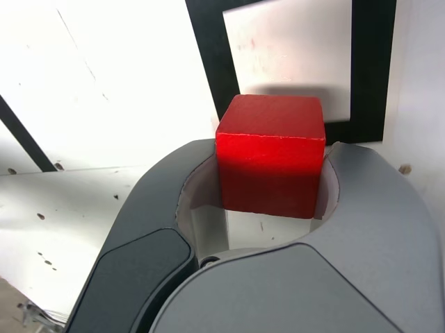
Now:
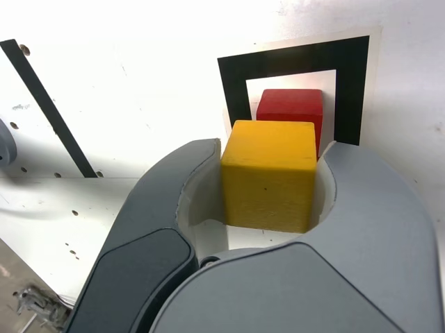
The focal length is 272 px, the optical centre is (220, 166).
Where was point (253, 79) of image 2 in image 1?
[231, 13]
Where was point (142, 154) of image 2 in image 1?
[103, 137]
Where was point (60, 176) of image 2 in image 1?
[15, 172]
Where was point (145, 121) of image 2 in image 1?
[99, 90]
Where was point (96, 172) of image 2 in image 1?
[54, 164]
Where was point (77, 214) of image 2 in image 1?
[43, 217]
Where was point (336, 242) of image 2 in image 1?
on the gripper
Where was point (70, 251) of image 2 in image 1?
[45, 261]
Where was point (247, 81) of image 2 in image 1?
[223, 17]
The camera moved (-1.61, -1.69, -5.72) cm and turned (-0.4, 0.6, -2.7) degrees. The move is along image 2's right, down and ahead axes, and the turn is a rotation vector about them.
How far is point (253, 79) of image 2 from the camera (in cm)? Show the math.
Match in image 1: (231, 13)
Lens distortion: small
With the camera's turn undone = (231, 13) rotated by (0.4, -0.6, 2.7) degrees = (235, 11)
Parallax in y = 11 - 79 = -68 px
Pixels from centre = 11 - 166 = -155 px
Depth = (focal length * move down - pixels from centre * move ahead) / parallax = (272 * (-1.69) - (-155) * (-5.72)) / (-68) = (-459.68 - 886.6) / (-68) = -1346.28 / (-68) = 19.8 cm
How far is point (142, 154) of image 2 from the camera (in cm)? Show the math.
Match in image 1: (103, 137)
Lens distortion: small
With the camera's turn undone = (103, 137) rotated by (0.4, -0.6, 2.7) degrees = (101, 129)
Parallax in x = 101 - 142 = -41 px
Pixels from centre = 101 - 220 = -119 px
Depth = (focal length * move right - pixels from centre * move ahead) / parallax = (272 * (-1.61) - (-119) * (-5.72)) / (-41) = (-437.92 - 680.68) / (-41) = -1118.6 / (-41) = 27.3 cm
